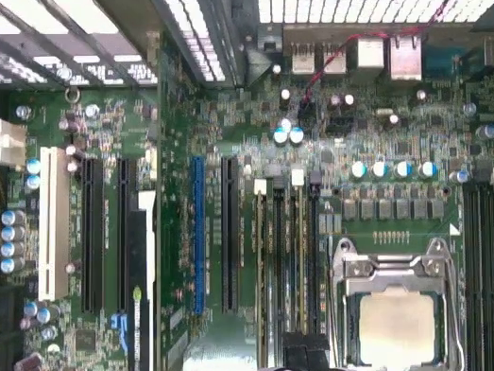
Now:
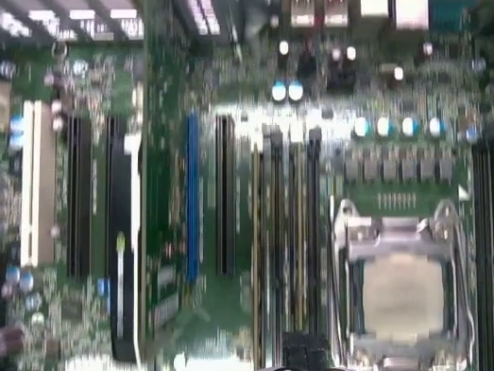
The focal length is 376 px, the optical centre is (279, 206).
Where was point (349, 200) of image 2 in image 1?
[347, 237]
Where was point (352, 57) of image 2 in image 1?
[350, 102]
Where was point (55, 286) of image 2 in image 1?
[69, 317]
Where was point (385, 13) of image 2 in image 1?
[381, 65]
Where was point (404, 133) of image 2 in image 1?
[399, 174]
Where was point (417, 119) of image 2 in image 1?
[411, 160]
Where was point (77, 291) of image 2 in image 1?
[91, 323]
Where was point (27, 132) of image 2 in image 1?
[44, 174]
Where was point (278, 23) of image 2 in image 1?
[280, 69]
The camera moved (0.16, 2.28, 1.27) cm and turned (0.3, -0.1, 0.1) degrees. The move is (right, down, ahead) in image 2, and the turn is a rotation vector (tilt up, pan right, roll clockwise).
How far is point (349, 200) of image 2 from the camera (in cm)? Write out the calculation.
In image 1: (347, 237)
Lens distortion: small
Without the rotation = (347, 237) rotated by (-0.3, 0.1, -0.1) degrees = (348, 239)
Disparity in y = 239 - 200 = 39 px
Pixels from centre = 239 - 206 = 33 px
Depth = (focal length * move down - pixels from centre * move ahead) / disparity = (376 * 2.28 - 33 * 1.27) / 39 = (857.28 - 41.91) / 39 = 815.37 / 39 = 20.9 cm
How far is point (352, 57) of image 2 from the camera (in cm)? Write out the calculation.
In image 1: (350, 102)
Lens distortion: small
Without the rotation = (350, 102) rotated by (-0.3, 0.1, -0.1) degrees = (350, 104)
Disparity in y = 104 - 57 = 47 px
Pixels from centre = 104 - 206 = -102 px
Depth = (focal length * move down - pixels from centre * move ahead) / disparity = (376 * 2.28 - (-102) * 1.27) / 47 = (857.28 - (-129.54)) / 47 = 986.82 / 47 = 21.0 cm
